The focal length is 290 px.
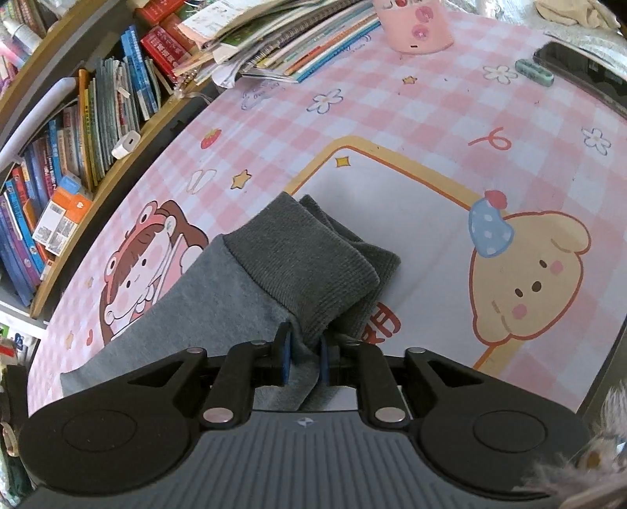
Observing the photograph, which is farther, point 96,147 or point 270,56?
point 96,147

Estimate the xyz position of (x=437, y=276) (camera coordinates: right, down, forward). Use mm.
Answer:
(78, 9, 159)

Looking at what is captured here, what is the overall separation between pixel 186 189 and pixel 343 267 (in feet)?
0.888

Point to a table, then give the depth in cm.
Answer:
[451, 117], 19.9 cm

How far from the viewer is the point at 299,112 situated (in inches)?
11.62

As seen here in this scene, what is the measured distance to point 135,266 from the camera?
324mm

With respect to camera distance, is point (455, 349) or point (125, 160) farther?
point (125, 160)

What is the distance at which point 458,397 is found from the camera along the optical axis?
0.189 ft

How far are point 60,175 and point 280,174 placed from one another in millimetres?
489

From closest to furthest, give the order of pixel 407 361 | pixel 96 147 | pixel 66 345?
pixel 407 361
pixel 66 345
pixel 96 147

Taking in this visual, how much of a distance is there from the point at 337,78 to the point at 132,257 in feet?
1.120

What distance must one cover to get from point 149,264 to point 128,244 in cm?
9.1

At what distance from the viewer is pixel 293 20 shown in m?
0.281

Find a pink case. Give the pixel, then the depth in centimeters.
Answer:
(415, 27), 22.2 centimeters

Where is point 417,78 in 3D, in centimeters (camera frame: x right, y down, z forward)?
(11.4, -18.5, 23.8)

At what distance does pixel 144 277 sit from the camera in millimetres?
301

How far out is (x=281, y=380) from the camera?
87 mm

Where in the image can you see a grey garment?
(243, 290)

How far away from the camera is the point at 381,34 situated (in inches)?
12.12

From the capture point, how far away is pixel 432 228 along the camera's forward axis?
172 millimetres
